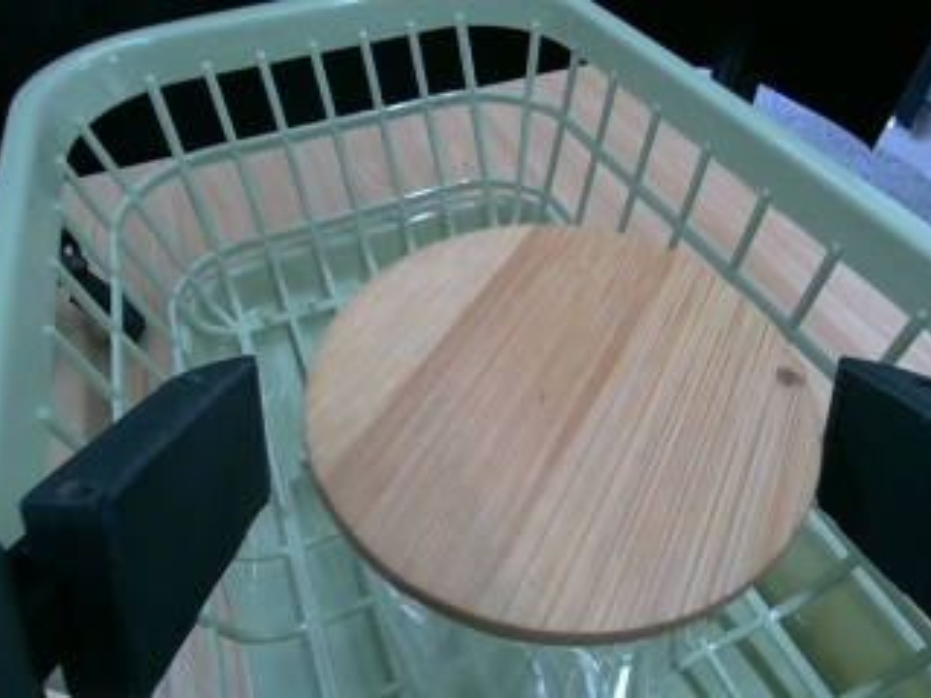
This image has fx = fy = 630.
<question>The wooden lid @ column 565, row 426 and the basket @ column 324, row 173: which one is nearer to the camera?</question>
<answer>The wooden lid.</answer>
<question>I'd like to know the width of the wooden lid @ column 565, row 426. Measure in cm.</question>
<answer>6.6cm.</answer>
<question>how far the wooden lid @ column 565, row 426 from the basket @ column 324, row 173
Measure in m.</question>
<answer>0.420m.</answer>
